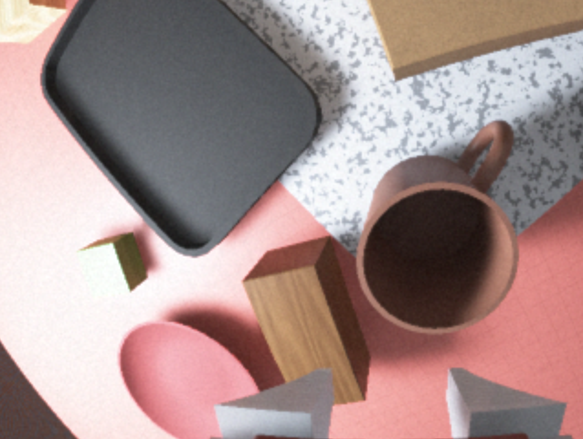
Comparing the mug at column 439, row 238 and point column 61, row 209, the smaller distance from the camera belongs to the mug at column 439, row 238.
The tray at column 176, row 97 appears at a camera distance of 29 centimetres.
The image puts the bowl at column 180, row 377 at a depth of 36 centimetres.
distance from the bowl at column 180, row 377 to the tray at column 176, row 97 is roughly 25 centimetres
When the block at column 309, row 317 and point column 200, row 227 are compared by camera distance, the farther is point column 200, row 227.
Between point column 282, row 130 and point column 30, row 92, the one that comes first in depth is point column 282, row 130.
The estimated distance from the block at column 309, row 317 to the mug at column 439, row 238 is 10 centimetres.
